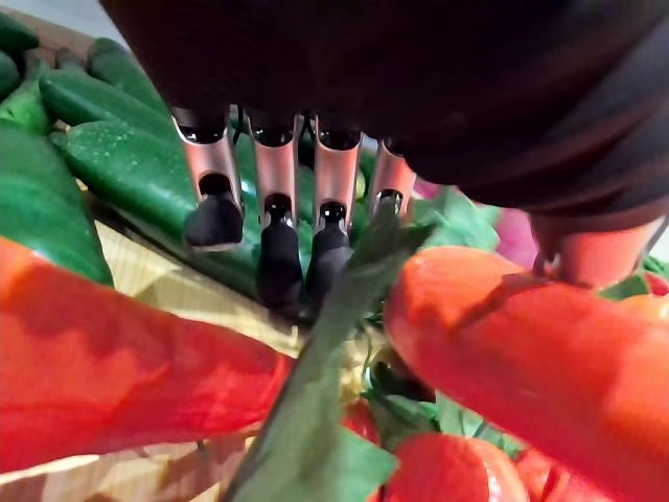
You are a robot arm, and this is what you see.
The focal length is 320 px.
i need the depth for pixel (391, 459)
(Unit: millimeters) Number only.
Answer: 74
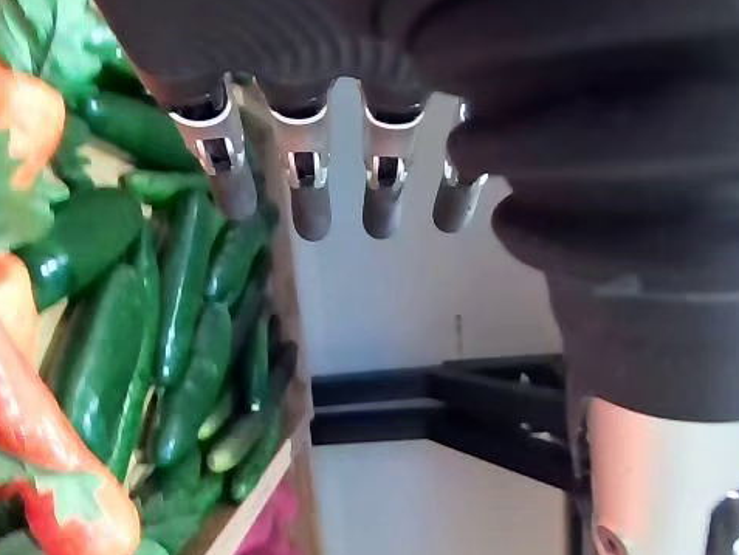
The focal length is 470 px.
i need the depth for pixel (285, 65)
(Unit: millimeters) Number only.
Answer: 81
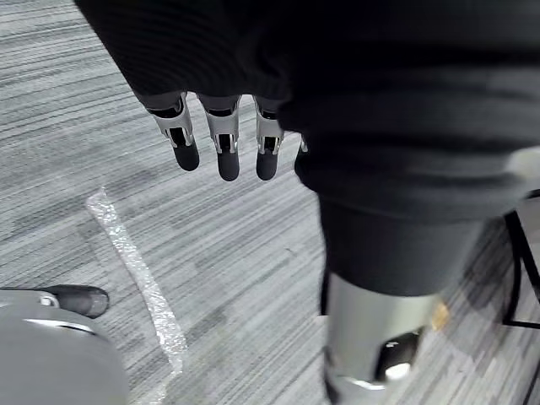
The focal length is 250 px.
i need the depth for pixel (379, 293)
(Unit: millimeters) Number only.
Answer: 76
